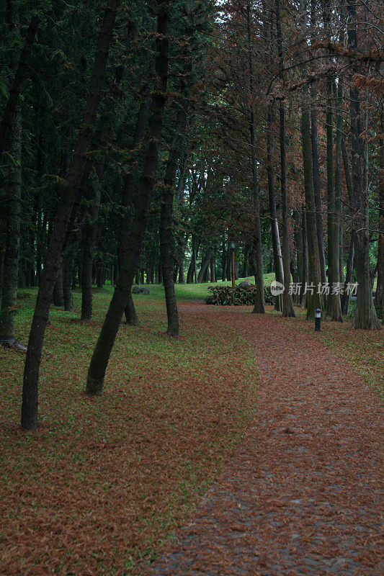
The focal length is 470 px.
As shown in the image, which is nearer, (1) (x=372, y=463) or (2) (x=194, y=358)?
(1) (x=372, y=463)

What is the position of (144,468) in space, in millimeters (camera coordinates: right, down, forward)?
(-505, 1916, 5039)

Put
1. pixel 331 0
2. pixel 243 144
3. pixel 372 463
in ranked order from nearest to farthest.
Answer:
1. pixel 372 463
2. pixel 331 0
3. pixel 243 144

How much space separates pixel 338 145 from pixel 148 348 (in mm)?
11660

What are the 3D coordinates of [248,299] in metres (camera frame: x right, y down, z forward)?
(3.89, 0.81, 32.44)

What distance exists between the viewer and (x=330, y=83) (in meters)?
17.5

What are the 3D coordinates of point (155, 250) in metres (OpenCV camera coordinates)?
(-2.91, -3.05, 38.31)

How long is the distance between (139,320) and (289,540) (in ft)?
48.6

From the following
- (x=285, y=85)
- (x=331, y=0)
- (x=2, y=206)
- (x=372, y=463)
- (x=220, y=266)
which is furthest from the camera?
(x=220, y=266)

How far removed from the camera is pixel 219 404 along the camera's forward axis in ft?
25.0

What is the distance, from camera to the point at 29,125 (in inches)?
528

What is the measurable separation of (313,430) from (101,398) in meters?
3.34

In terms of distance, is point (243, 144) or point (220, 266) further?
point (220, 266)

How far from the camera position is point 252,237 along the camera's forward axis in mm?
26297

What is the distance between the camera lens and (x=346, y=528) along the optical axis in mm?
3838

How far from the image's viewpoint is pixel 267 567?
331 centimetres

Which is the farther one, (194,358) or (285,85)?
(194,358)

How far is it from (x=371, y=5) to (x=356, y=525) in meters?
12.2

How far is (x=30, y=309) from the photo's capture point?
15.8 metres

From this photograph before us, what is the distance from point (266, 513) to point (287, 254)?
1738 centimetres

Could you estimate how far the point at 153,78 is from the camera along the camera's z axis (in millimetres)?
7281

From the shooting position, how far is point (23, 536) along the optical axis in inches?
143

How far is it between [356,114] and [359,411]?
41.2 feet
